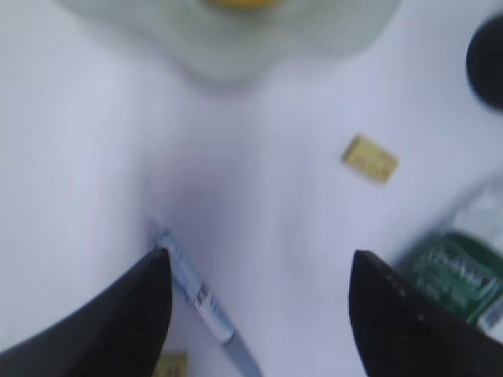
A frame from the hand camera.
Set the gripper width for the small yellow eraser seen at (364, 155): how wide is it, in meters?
0.02
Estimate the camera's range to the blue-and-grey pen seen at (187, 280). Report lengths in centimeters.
23
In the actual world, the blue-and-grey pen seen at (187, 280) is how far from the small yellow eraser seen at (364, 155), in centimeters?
13
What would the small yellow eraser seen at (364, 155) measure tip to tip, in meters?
0.03
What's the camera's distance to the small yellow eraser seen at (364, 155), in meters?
0.24
